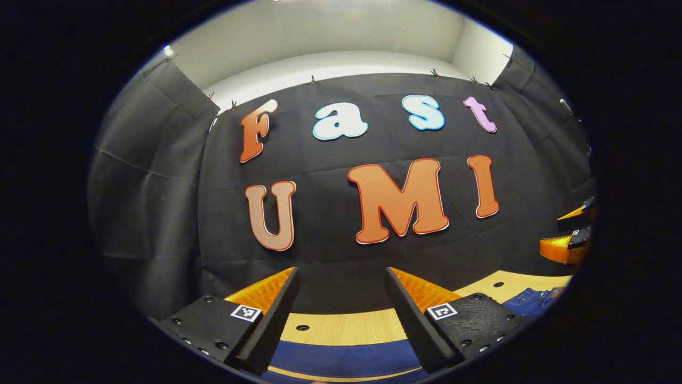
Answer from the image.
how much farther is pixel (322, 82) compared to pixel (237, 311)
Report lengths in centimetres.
70.4
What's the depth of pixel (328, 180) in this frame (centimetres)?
68.5
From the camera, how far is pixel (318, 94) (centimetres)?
74.9
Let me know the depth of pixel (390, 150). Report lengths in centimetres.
68.1
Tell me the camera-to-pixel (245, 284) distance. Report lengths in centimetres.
67.3
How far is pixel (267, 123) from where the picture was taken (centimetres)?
74.5
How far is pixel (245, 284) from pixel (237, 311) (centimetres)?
88.4
